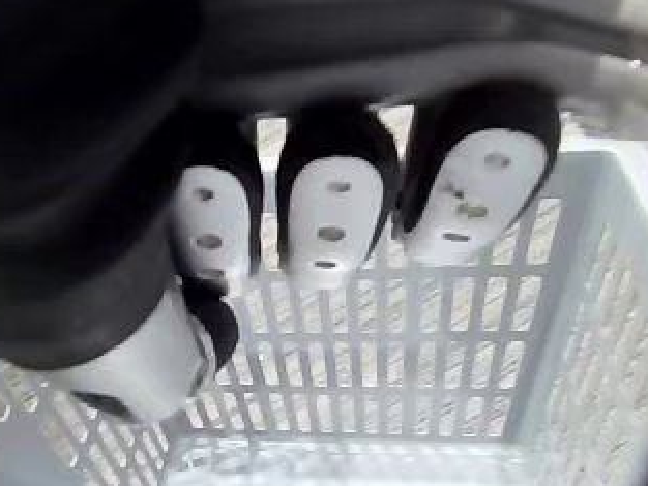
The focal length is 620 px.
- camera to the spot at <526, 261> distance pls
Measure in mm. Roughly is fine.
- Estimated at 281 mm.
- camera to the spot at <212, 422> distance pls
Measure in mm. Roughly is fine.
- Estimated at 386 mm.
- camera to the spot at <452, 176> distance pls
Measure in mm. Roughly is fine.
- Estimated at 91 mm.
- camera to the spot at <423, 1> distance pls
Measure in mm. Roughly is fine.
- Estimated at 73 mm.
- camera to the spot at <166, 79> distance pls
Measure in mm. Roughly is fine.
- Estimated at 64 mm.
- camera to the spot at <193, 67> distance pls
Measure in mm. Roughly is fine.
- Estimated at 70 mm.
